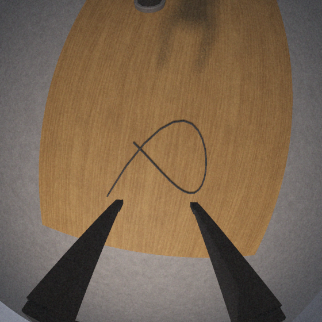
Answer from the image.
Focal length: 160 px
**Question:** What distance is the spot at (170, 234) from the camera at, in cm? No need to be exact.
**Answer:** About 39 centimetres

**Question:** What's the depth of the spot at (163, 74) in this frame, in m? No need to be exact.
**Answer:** About 0.34 metres

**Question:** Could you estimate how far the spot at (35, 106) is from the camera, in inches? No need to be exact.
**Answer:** About 36 inches

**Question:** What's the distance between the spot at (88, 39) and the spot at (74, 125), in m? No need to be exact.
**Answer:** About 0.25 metres

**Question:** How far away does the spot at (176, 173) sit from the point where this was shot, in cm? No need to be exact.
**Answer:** About 37 centimetres

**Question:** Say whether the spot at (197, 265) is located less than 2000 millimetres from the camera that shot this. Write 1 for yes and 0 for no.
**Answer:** 1

